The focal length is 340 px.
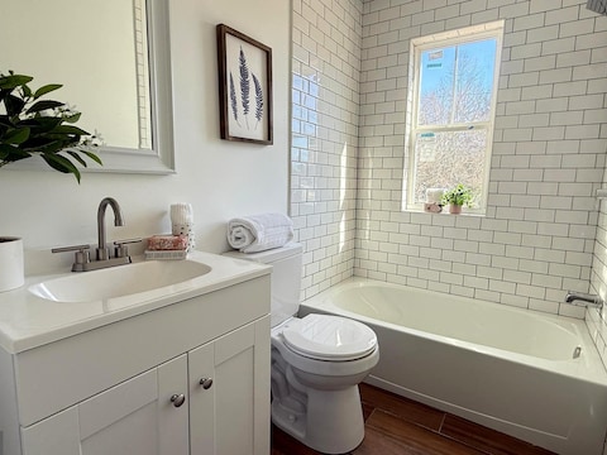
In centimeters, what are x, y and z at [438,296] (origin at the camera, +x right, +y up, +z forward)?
(100, -51, 243)

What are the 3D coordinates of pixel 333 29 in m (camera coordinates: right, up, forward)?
(0.21, 1.35, 2.30)

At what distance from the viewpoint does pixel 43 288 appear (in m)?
1.04

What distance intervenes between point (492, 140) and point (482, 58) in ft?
1.99

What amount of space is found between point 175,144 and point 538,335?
2.33m

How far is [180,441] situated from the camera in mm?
1023

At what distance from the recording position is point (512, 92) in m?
2.06

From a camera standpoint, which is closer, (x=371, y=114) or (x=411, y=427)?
(x=411, y=427)

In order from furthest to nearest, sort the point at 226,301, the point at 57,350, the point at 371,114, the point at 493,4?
the point at 371,114 → the point at 493,4 → the point at 226,301 → the point at 57,350

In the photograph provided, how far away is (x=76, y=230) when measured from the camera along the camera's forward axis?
4.07ft

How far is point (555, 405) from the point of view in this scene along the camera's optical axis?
4.95 feet

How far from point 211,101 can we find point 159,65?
0.26m

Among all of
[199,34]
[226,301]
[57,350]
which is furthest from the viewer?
[199,34]

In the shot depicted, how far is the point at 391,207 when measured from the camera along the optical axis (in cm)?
263

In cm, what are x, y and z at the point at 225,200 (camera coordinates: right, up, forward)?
(-37, 13, 172)

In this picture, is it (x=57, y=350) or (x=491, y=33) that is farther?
(x=491, y=33)

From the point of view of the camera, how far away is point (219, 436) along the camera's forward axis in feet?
3.78

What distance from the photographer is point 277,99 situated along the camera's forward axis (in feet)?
6.38

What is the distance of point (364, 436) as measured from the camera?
167cm

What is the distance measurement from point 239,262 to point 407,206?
1737 millimetres

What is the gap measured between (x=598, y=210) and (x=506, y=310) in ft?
2.67

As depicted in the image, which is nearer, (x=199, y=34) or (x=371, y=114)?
(x=199, y=34)

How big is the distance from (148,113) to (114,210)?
45cm
